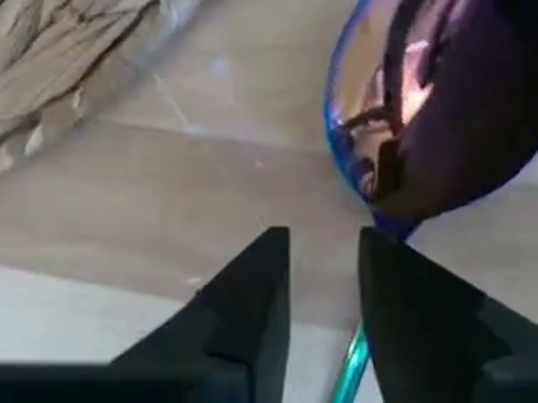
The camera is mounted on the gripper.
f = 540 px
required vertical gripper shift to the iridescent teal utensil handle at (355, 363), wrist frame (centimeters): down: 4.4
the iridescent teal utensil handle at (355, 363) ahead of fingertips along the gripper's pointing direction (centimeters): 1.6
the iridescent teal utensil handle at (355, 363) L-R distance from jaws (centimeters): right: 1.0
